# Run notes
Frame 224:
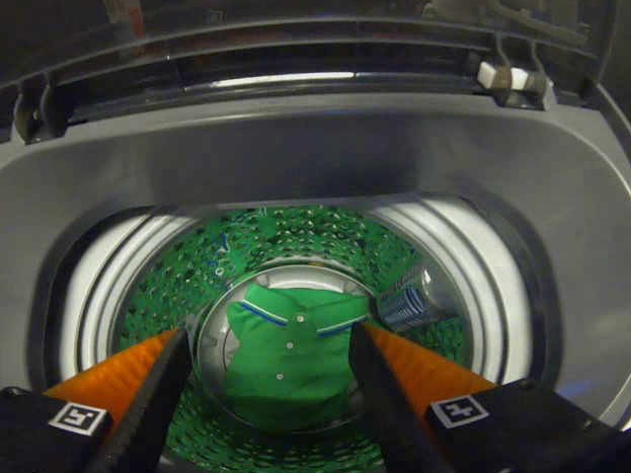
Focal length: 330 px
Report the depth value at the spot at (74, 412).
Approximately 6.1 cm.
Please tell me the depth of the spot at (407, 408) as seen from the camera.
Approximately 8.7 cm.
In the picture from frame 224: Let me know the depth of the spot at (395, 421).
Approximately 8.5 cm.
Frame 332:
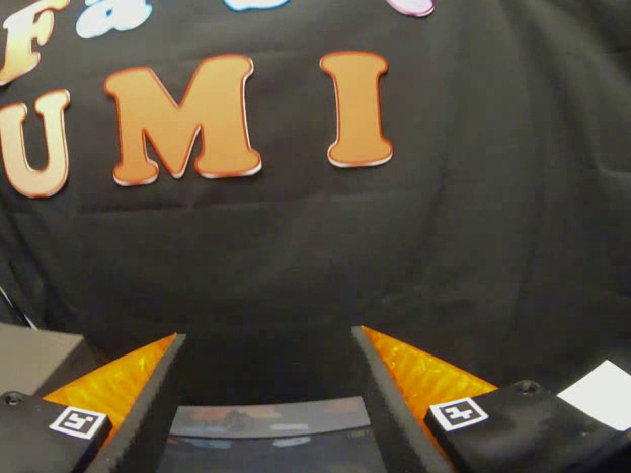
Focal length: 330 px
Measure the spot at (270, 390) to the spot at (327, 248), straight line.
Approximately 61.3 cm.
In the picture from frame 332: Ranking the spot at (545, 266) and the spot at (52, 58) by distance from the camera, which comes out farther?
The spot at (545, 266).
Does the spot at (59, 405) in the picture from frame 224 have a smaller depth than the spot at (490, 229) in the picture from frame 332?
Yes.
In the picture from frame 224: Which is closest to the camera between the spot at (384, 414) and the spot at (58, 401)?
The spot at (58, 401).
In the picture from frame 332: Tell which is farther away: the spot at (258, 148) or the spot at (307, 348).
The spot at (307, 348).
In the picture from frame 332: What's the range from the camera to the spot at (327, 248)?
Approximately 83.8 cm.
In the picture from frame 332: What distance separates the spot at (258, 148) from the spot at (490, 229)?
Approximately 69.6 cm.
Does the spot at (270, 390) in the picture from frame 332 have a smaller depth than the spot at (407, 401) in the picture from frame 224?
No.
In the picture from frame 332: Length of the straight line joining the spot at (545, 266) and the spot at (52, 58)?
Approximately 167.7 cm.
